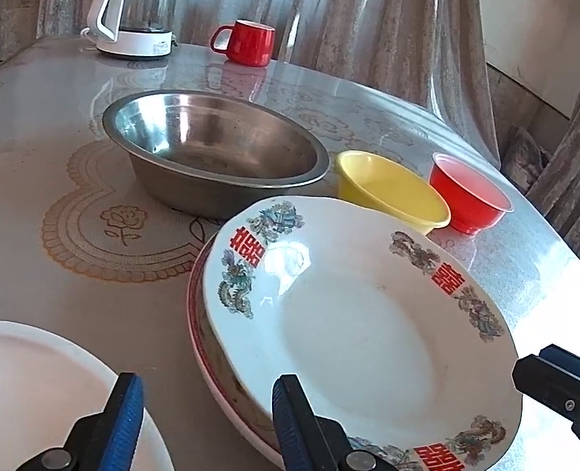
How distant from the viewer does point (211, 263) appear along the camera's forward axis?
187mm

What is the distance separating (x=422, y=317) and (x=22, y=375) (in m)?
0.237

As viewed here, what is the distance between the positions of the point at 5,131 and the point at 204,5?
1637 mm

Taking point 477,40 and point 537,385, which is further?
point 477,40

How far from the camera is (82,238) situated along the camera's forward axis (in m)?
0.227

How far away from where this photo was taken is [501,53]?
220.5cm

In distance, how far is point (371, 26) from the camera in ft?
5.677

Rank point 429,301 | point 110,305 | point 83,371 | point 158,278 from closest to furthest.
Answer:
point 83,371, point 110,305, point 158,278, point 429,301

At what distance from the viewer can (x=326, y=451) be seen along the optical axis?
7.9 centimetres

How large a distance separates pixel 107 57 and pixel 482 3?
238.3cm

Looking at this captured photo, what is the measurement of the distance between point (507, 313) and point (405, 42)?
1763 mm

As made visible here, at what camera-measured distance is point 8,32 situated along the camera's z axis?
4.724 feet

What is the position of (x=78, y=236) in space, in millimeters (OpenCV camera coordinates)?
(-134, -1, 227)

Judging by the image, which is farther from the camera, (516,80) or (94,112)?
(516,80)

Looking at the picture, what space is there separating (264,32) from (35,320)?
701mm

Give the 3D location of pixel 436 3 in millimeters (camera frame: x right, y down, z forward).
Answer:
(771, -1130, 1609)

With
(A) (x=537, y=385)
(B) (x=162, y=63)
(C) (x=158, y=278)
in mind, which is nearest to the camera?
(A) (x=537, y=385)

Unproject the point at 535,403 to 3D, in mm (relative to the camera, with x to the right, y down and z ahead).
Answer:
(205, 122, 253)

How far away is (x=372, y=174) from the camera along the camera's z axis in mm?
395

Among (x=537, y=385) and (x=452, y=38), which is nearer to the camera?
(x=537, y=385)

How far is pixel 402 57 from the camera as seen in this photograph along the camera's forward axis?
176.0 centimetres

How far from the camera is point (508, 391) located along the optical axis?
0.192 meters

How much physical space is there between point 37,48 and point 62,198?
53.9 cm
